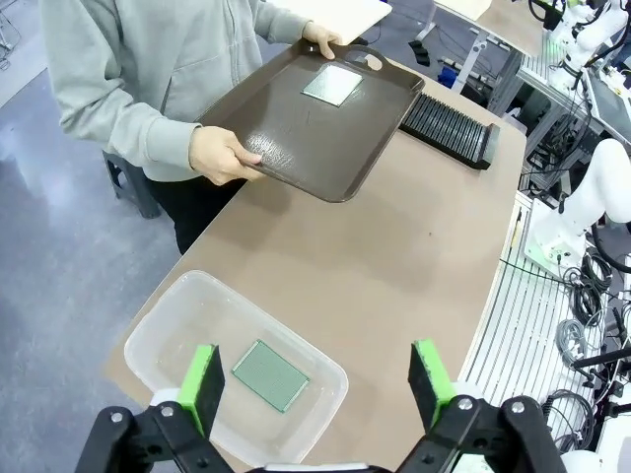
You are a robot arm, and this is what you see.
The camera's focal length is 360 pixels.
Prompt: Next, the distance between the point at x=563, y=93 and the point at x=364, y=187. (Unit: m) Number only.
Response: 1.517

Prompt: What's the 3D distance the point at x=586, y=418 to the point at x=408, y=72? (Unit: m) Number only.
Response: 1.030

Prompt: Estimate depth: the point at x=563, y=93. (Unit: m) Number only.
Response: 1.451

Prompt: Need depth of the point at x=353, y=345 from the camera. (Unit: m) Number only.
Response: 0.643

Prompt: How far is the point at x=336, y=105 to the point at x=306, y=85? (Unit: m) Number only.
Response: 0.086

